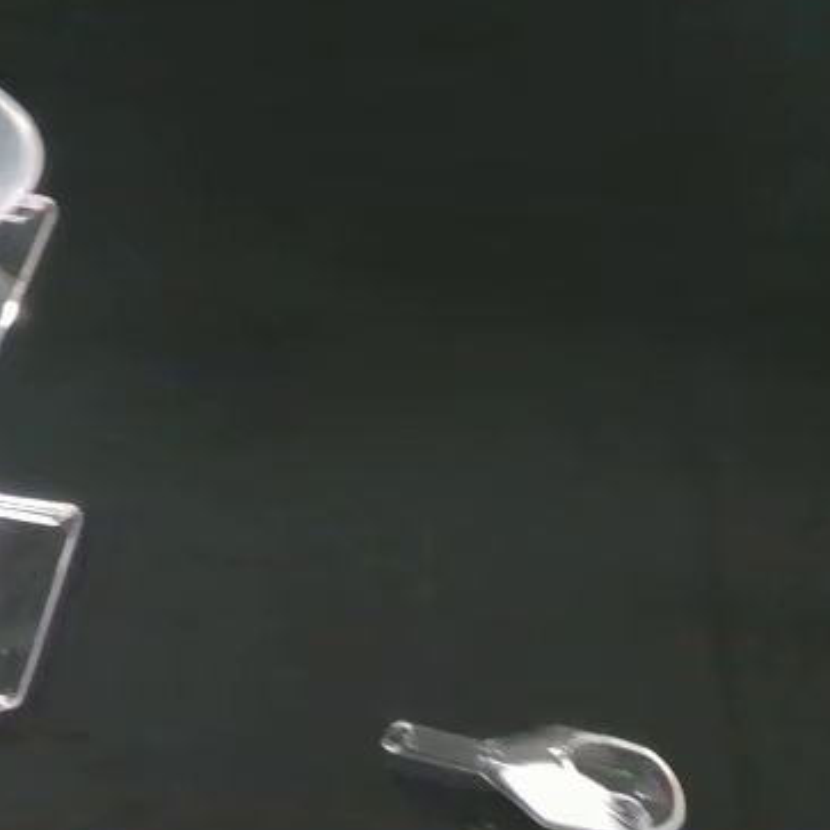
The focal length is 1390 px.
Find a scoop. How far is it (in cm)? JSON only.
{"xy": [563, 785], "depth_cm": 50.1}
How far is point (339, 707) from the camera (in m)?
0.53
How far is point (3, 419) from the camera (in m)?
0.62
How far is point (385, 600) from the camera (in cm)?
56.6
